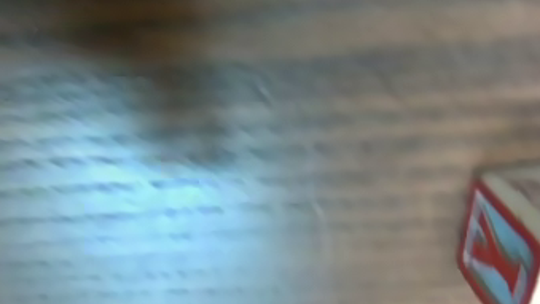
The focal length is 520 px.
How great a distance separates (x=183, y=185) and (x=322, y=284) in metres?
0.050

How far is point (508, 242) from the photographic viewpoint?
12.0 centimetres

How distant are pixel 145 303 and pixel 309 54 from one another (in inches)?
3.08

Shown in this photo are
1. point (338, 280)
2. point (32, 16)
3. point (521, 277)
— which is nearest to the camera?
point (32, 16)

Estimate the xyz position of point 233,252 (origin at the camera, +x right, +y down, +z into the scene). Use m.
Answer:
(-0.010, 0.026, 0.131)

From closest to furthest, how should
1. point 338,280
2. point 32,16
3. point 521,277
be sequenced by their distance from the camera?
point 32,16, point 521,277, point 338,280

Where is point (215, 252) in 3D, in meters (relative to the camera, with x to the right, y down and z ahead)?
(-0.014, 0.026, 0.130)

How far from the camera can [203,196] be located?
0.398 feet

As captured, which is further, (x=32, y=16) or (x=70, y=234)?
(x=70, y=234)

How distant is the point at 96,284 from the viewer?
0.129 meters

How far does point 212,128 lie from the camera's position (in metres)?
0.113

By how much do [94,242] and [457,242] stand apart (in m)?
0.095

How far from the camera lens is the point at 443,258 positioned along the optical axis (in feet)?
0.473

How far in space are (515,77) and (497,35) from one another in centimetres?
1.1

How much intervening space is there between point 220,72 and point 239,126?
0.013 m

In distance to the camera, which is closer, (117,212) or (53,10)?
(53,10)

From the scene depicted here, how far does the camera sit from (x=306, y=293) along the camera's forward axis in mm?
143

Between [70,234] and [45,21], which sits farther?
[70,234]

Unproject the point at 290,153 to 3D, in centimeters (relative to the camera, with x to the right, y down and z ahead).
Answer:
(0.4, 0.1, 12.0)

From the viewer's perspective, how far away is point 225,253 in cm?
13.1

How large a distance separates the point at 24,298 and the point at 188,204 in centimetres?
5.2

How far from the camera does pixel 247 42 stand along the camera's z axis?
0.105 metres

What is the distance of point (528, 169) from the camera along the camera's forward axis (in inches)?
5.21
